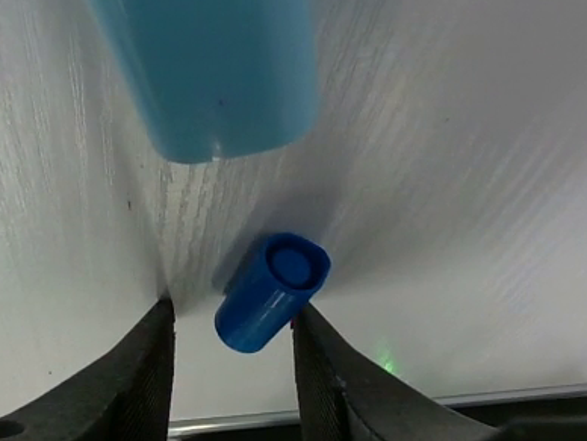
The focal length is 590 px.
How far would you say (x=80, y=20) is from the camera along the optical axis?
3.01 inches

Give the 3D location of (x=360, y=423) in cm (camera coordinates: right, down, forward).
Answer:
(0.8, 2.5, 7.5)

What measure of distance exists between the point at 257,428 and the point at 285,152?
0.559 feet

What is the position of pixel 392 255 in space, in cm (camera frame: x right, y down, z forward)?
(2.4, 0.8, 14.5)

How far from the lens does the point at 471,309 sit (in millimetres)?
182

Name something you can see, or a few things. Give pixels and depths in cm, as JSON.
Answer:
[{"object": "blurred pale blue tube", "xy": [197, 2], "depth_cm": 6.0}, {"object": "dark blue cap", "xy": [270, 291], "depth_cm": 12.6}]

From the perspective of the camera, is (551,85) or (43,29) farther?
(551,85)

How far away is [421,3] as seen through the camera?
0.086 m

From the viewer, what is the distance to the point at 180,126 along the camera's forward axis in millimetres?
73

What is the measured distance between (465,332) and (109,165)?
0.138m

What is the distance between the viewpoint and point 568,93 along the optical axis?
108mm

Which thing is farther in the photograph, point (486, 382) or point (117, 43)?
point (486, 382)

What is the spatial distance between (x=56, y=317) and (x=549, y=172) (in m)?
0.117

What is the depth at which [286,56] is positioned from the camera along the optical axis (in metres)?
0.069

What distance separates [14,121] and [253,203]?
4.7 centimetres

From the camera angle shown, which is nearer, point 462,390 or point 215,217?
point 215,217

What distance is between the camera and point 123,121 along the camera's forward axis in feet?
0.304

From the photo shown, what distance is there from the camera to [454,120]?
10.8 centimetres
